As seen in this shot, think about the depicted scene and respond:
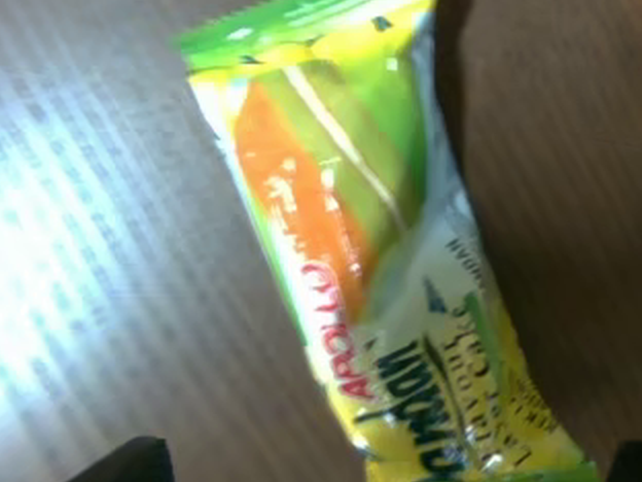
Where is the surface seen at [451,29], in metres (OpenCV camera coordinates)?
(0.030, -0.048, 0.150)

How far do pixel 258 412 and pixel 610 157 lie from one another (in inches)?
4.21

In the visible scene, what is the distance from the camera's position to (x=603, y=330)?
0.530 feet

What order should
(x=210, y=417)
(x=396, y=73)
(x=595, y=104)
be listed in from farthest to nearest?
(x=210, y=417)
(x=595, y=104)
(x=396, y=73)

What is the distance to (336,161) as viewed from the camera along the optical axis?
5.34 inches

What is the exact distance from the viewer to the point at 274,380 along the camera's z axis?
0.554 ft

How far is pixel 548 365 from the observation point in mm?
164

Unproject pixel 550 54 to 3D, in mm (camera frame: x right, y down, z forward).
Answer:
(53, -43, 150)

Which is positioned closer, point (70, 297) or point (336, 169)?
point (336, 169)

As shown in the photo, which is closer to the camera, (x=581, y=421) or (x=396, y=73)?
(x=396, y=73)

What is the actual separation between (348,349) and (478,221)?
4.4 centimetres

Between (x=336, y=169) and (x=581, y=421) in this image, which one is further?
(x=581, y=421)

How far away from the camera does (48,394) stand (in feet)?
0.566

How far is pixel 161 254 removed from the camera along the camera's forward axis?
164 millimetres

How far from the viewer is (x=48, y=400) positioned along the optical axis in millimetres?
173

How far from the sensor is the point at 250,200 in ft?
0.477

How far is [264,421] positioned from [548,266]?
81mm

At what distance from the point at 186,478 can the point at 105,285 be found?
0.178 ft

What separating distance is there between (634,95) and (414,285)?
0.228 ft

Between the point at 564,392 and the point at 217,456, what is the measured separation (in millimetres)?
90

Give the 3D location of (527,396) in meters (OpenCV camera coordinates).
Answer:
(0.047, 0.035, 0.148)

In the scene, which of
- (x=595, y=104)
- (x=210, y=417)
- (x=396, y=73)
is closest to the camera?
(x=396, y=73)

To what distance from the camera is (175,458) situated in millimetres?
175
